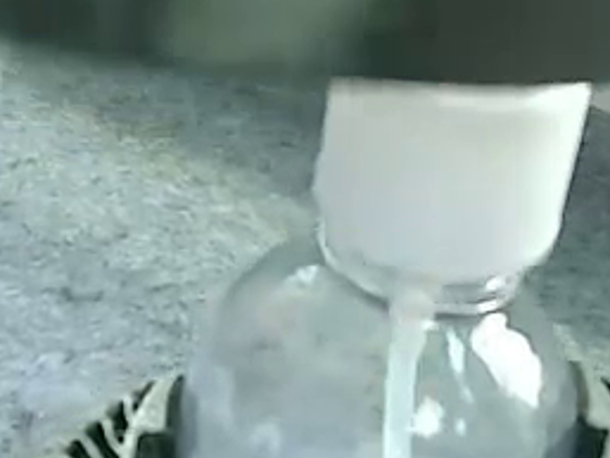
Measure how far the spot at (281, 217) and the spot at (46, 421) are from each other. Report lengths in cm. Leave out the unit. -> 11.5
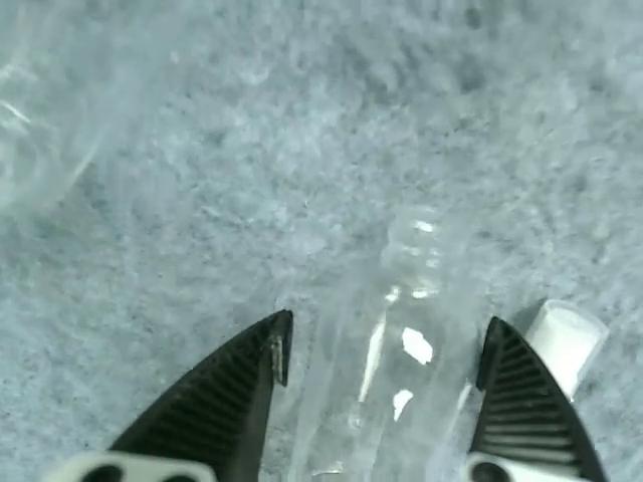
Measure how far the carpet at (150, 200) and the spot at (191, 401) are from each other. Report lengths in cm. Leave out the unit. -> 5.9
